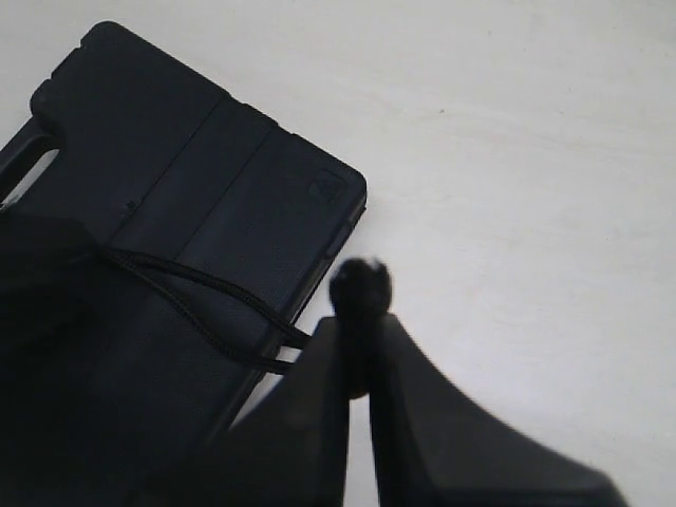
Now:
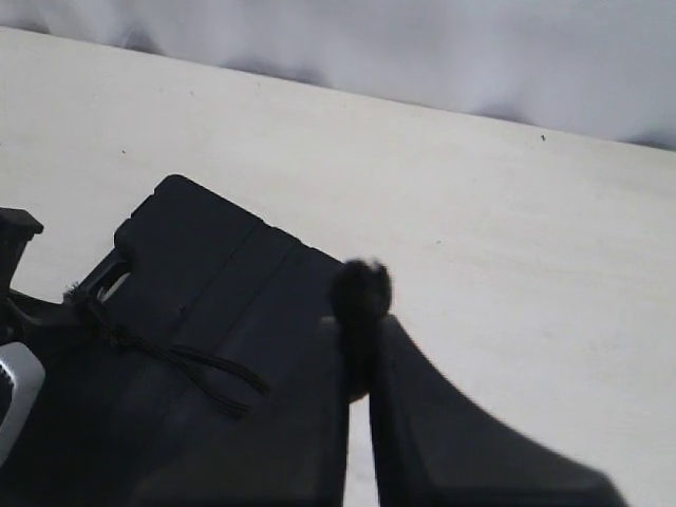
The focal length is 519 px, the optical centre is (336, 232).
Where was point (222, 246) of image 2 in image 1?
[172, 118]
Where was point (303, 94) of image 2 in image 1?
out of view
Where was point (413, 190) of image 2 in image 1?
[413, 45]
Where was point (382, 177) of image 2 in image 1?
[376, 29]
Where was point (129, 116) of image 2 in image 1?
out of view
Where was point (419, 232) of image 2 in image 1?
[419, 100]
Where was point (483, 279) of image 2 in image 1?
[492, 156]
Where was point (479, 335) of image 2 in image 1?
[483, 222]
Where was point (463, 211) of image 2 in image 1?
[473, 73]
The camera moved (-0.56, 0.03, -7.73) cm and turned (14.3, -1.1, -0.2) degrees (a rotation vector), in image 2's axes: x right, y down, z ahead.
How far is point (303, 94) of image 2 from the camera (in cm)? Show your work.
In image 1: out of view, so can't triangulate
Depth by eye ≈ 58.5 cm
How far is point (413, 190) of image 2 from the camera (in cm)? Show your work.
In image 1: (413, 45)
Lens distortion: small
With the camera's turn undone = (413, 45) rotated by (-14.3, 1.1, 0.2) degrees = (419, 182)
Shift in y = 182 − 190 = -8 px, too small to triangulate
Depth by eye ≈ 53.5 cm
